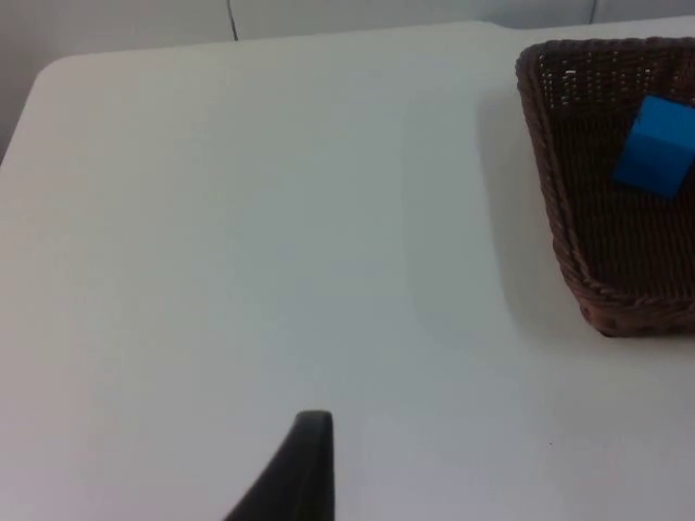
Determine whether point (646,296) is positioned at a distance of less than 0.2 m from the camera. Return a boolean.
false
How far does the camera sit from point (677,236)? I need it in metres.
Estimated at 0.507 m.
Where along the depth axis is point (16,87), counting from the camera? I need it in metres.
Approximately 0.760 m.
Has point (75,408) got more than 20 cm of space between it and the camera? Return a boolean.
true
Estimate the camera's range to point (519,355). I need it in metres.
Somewhere near 0.460 m.
